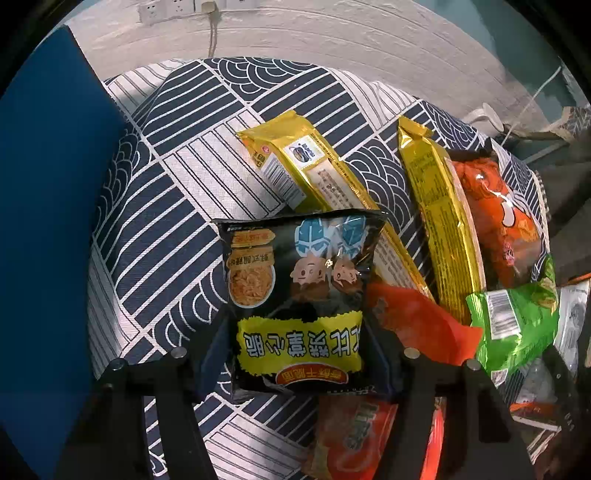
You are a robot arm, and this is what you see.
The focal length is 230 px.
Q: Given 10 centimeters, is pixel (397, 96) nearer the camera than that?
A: nope
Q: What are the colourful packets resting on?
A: A navy and white patterned cloth
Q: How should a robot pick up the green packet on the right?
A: Grip it gently by an edge so that the packet doesn't burst and its contents aren't crushed.
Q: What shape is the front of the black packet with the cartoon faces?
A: It is roughly square with crimped edges at the top and bottom.
